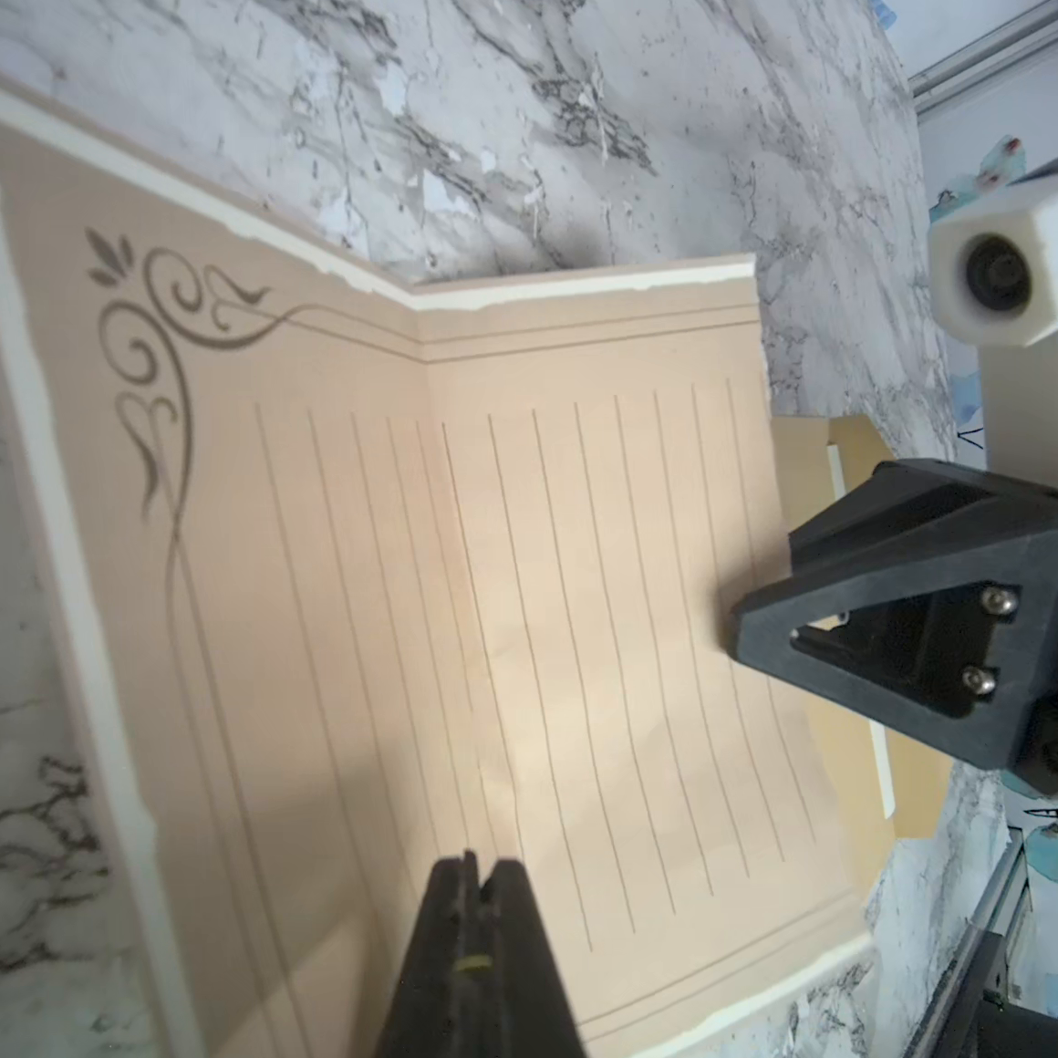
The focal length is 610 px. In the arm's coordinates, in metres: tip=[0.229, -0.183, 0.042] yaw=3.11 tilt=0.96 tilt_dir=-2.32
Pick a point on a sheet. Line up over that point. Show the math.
Sheet: at (529, 596)
Going straight down, the gripper lands at: (405, 862)
Error right in the picture ≈ 0.039 m
Error up in the picture ≈ 0.046 m
Picture right, in the arm's axes = (cos(yaw), sin(yaw)) = (cos(3.11), sin(3.11)) = (-1.000, 0.032)
Picture up, in the arm's axes = (-sin(yaw), cos(yaw)) = (-0.032, -1.000)
Move = error right × picture right + error up × picture up = 0.039 × (-1.000, 0.032) + 0.046 × (-0.032, -1.000) = (-0.040, -0.045) m
Goal = tip + move = (0.229, -0.183) + (-0.040, -0.045) = (0.189, -0.228) m
Length of the move = √((-0.040)² + (-0.045)²) = 0.060 m
Lined up before the move (within 0.02 m)? 0.060 ≥ 0.02, so no
